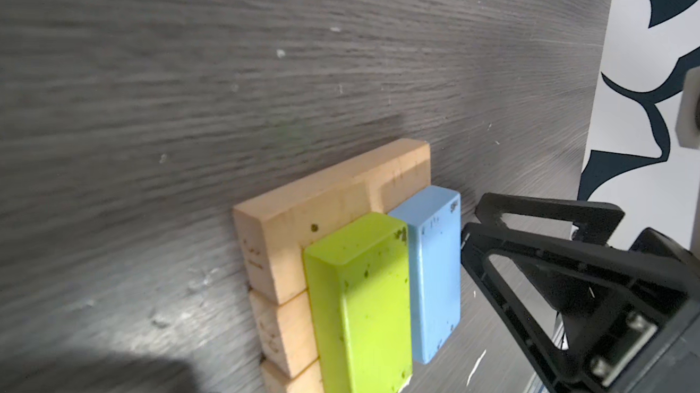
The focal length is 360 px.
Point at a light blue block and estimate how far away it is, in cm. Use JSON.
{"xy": [430, 214], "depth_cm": 12.3}
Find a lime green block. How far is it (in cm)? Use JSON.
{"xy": [356, 262], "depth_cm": 9.5}
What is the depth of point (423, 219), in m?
0.119
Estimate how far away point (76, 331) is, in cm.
7.4
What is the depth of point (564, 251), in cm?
13.3
